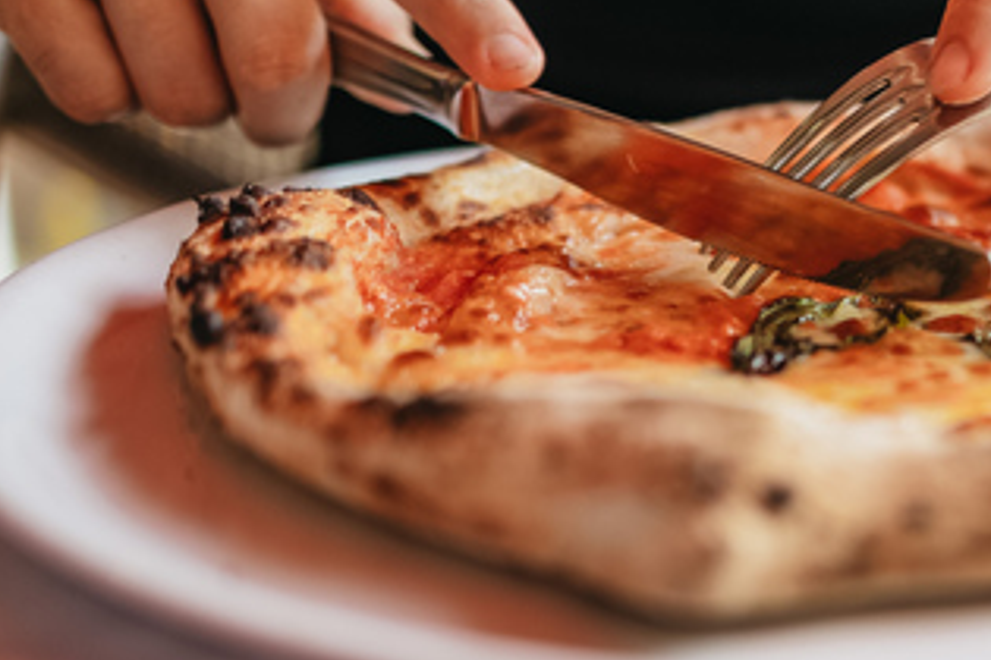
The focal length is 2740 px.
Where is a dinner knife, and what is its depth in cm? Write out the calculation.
Pixel: (668, 177)
Edges: (335, 58), (983, 290)
Apparent size = √((983 − 335)² + (290 − 58)²) = 688 px
True size ≈ 13.5 cm
Depth = focal length × true size ÷ apparent size = 2740 × 13.5 ÷ 688 = 53.8 cm
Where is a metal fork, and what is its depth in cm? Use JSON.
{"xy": [923, 117], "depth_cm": 55.7}
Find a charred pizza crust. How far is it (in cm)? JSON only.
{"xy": [898, 479], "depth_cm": 40.9}
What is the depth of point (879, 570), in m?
0.401
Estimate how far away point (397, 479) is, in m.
0.418
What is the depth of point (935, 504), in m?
0.406
